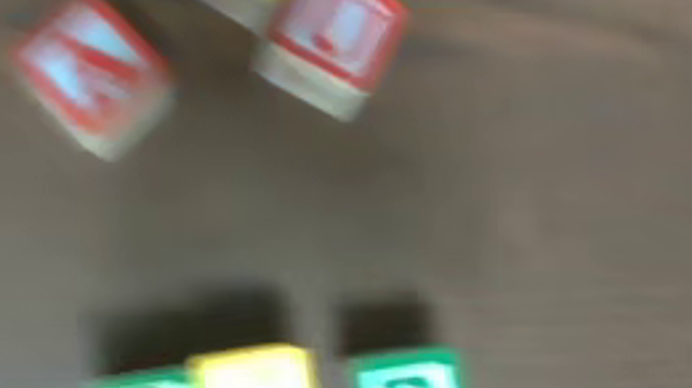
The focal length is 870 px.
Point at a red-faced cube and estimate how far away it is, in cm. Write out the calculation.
Pixel: (334, 41)
Endpoints: (286, 11), (383, 67)
Span in the image = sqrt((383 - 286)^2 + (67 - 11)^2) = 112 px
Physical span ≈ 3.2 cm
Distance = focal length * physical span / span in the image = 870 * 3.2 / 112 = 24.9 cm
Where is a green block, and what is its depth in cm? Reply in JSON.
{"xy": [411, 384], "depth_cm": 24.4}
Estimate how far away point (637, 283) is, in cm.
28.3
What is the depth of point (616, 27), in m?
0.285
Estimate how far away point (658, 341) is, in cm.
28.4
